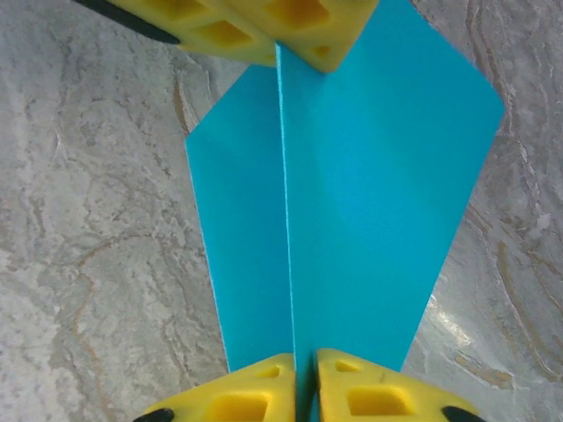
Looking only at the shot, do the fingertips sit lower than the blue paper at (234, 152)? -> Yes.
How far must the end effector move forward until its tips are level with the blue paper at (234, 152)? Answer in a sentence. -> That'd be 53 mm.
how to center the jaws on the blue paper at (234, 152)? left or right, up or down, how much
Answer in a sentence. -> Go 24 mm to the left and 42 mm up.
